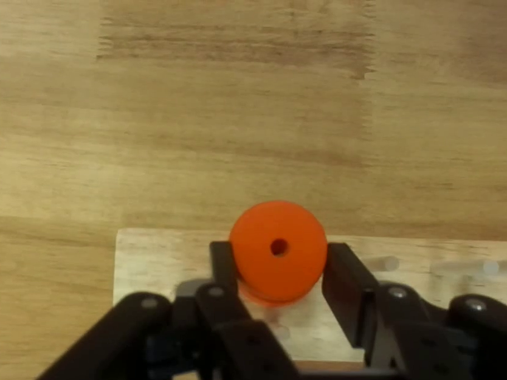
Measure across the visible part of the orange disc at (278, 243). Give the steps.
Real size ≈ 3.8 cm
Opposite edges: (269, 201), (291, 304)
Size in the image = √((291 - 269)² + (304 - 201)²) = 105 px
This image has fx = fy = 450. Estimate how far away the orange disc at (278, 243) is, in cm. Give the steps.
Distance from the camera = focal length × real size / size in the image = 450 × 3.8 / 105 = 16.3 cm
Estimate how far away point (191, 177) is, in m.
0.207
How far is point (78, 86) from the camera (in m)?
0.211
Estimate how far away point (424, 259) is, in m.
0.205
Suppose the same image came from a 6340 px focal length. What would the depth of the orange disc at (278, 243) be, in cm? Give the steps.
Distance from the camera = focal length × real size / size in the image = 6340 × 3.8 / 105 = 229.4 cm
